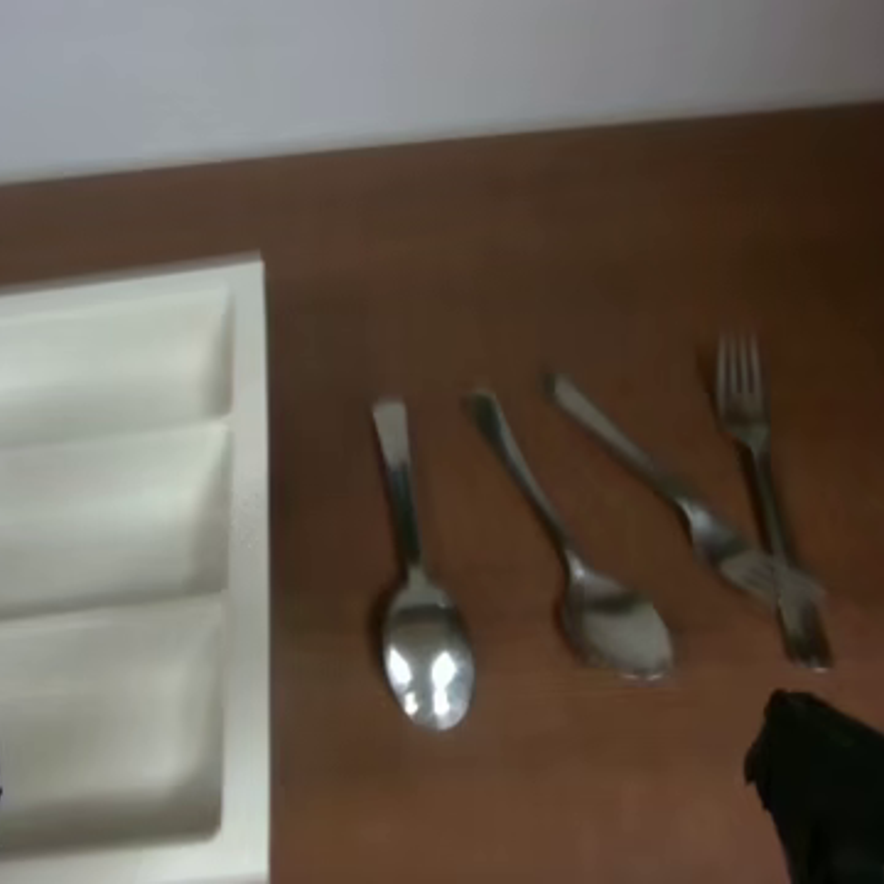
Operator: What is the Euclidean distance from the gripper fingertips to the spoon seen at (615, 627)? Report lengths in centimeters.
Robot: 28.0 cm
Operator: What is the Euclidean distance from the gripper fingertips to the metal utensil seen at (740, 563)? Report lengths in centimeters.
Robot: 34.3 cm
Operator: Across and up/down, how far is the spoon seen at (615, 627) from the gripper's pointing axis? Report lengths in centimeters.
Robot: right by 10.6 cm, down by 14.9 cm
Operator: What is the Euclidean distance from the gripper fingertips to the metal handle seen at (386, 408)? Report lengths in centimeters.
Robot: 37.1 cm
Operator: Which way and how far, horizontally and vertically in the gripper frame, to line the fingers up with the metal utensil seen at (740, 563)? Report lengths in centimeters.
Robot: right by 17.8 cm, down by 14.4 cm
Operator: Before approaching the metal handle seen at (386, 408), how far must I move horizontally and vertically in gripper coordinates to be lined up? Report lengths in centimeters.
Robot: right by 0.7 cm, down by 10.5 cm
